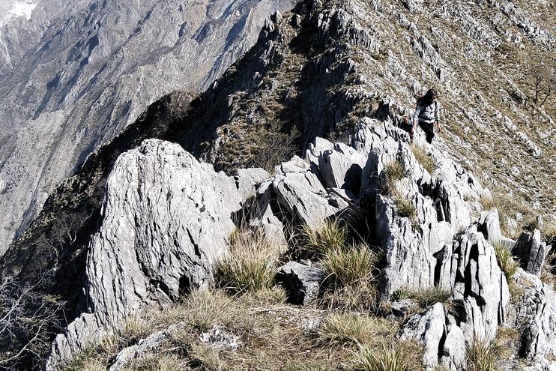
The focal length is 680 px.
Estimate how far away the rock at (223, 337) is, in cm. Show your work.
Endpoints: (203, 332), (240, 346)
Physical size ≈ 24.5 cm
Apparent size = √((240 - 203)² + (346 - 332)²) = 40 px
Depth = focal length × physical size / apparent size = 680 × 24.5 / 40 = 416.5 cm
